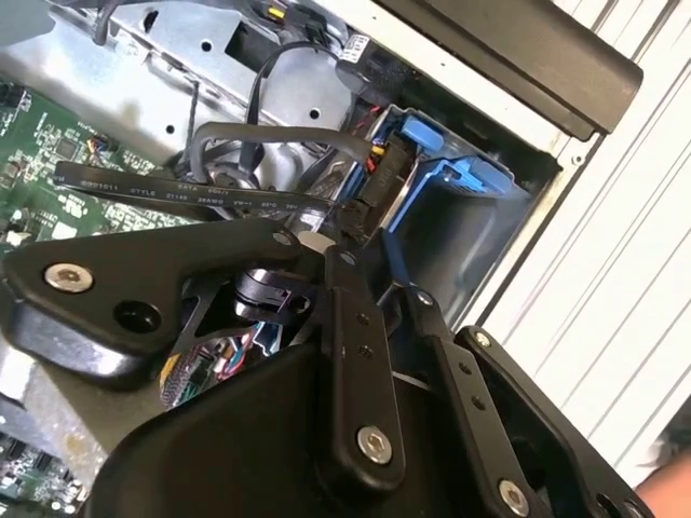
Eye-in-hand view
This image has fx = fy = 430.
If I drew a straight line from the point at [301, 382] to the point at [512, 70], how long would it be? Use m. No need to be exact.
0.13 metres
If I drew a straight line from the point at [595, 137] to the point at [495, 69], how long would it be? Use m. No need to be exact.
0.05 metres
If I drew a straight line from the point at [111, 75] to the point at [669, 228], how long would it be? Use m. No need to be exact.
0.44 metres
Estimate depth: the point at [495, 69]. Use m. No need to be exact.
0.15 metres
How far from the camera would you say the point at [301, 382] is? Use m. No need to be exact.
0.08 metres
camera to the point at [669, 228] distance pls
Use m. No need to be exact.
0.34 metres
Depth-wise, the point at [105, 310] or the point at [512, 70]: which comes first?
The point at [105, 310]
